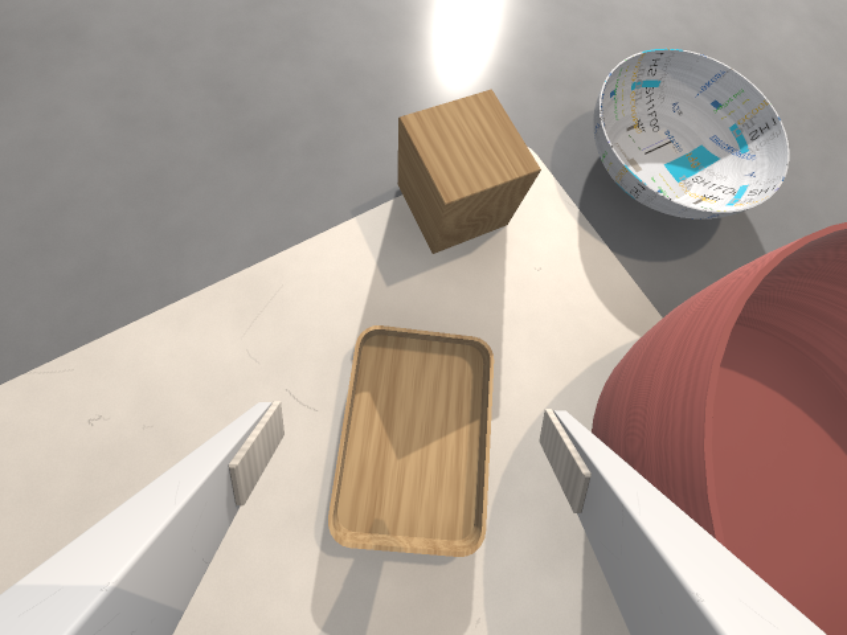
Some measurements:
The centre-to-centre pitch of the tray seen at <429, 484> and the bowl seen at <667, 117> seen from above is 24.1 centimetres.
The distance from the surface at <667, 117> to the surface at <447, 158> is 19.3 centimetres.
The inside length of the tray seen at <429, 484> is 9.7 centimetres.
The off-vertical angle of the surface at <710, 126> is 51 deg.
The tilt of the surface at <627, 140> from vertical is 89 deg.
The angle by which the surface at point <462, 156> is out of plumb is 90 deg.
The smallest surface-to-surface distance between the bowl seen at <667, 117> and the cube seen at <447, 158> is 6.0 centimetres.
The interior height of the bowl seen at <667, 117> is 3.3 centimetres.
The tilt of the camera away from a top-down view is 16 deg.
